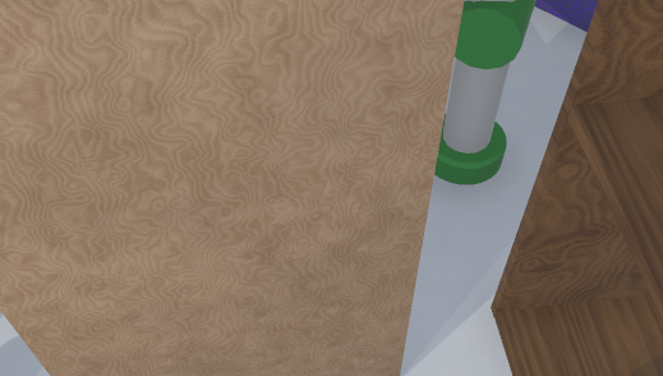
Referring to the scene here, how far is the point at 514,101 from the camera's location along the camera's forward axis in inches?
34.07

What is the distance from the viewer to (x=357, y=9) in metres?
0.314

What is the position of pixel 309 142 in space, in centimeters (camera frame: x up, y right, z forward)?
(2.3, -1.2, 37.0)

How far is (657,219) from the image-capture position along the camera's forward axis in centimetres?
41.4

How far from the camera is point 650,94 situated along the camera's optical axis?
0.472 m

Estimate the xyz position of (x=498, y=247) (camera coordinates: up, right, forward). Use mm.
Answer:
(-61, 168, 735)

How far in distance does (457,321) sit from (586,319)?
115 millimetres

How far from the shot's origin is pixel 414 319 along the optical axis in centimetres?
68.4

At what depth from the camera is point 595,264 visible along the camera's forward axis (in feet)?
2.071

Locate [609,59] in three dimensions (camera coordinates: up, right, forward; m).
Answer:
(0.076, 0.164, 0.443)

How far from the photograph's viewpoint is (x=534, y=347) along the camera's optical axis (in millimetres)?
654

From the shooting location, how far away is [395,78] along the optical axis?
0.352 m

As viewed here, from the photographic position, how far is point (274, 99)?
340mm
